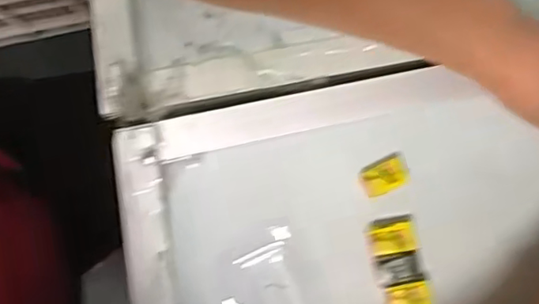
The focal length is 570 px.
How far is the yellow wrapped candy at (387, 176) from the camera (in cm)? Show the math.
Endpoints: (361, 187), (406, 164)
Physical span ≈ 3.1 cm
Span in pixels = sqrt((406 - 361)^2 + (187 - 164)^2) = 51 px
Distance from the camera = focal length * physical span / span in pixels = 570 * 3.1 / 51 = 34.6 cm
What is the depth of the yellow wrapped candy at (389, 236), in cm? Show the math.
Endpoints: (367, 240), (416, 233)
Physical span ≈ 3.0 cm
Span in pixels = sqrt((416 - 367)^2 + (240 - 233)^2) = 49 px
Distance from the camera = focal length * physical span / span in pixels = 570 * 3.0 / 49 = 34.9 cm
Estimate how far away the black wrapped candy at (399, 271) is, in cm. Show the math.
Endpoints: (376, 273), (422, 263)
Physical span ≈ 2.8 cm
Span in pixels = sqrt((422 - 376)^2 + (273 - 263)^2) = 47 px
Distance from the camera = focal length * physical span / span in pixels = 570 * 2.8 / 47 = 34.0 cm
